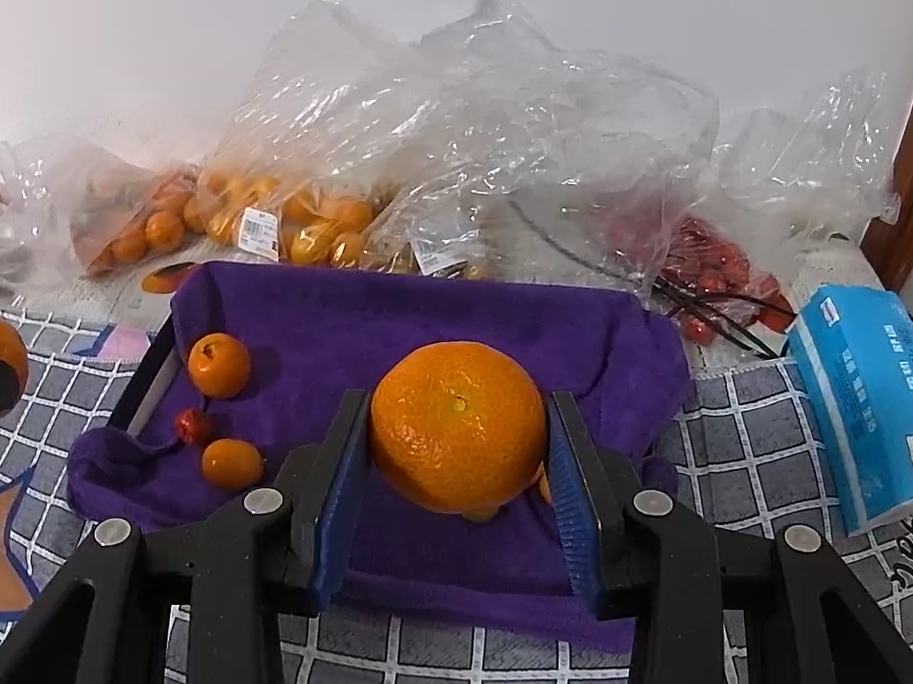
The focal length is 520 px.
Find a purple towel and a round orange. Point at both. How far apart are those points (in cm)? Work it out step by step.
Purple towel: at (321, 333), depth ≈ 35.5 cm
Round orange: at (455, 416), depth ≈ 10.2 cm
Offset across the image ≈ 9.8 cm
Depth offset = 35.5 - 10.2 = 25.3 cm
Distance = √(offset across the image² + depth offset²) = √(9.8² + 25.3²) = 27.1 cm
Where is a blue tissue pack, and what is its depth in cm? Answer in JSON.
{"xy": [881, 412], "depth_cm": 20.8}
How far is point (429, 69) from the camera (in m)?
0.366
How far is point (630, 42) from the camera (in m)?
0.377
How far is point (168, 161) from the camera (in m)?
0.493
